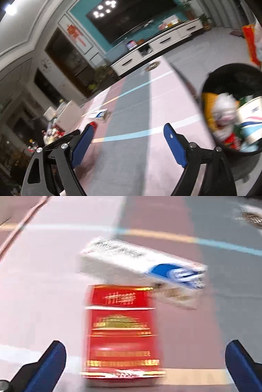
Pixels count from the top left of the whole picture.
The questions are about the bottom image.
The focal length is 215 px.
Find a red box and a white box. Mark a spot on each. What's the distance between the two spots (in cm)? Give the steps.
Red box: pixel (122, 336), depth ≈ 16.1 cm
White box: pixel (142, 270), depth ≈ 21.7 cm
Difference across the image ≈ 5.6 cm
Depth difference = 21.7 − 16.1 = 5.6 cm
Straight-line distance = √(difference across the image² + depth difference²) = √(5.6² + 5.6²) = 7.9 cm
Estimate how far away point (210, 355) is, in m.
0.18
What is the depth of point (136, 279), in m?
0.22
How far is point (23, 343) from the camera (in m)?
0.16
